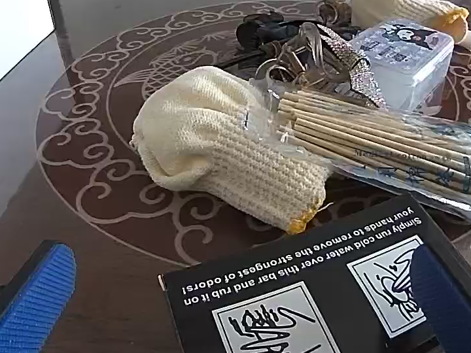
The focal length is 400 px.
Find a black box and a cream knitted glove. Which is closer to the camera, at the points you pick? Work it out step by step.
Black box: pixel (301, 323), depth ≈ 11.0 cm
Cream knitted glove: pixel (223, 146), depth ≈ 17.3 cm
Comparison: 11.0 < 17.3
Closer: black box
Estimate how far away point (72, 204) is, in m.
0.195
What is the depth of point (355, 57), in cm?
21.6
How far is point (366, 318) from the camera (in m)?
0.109
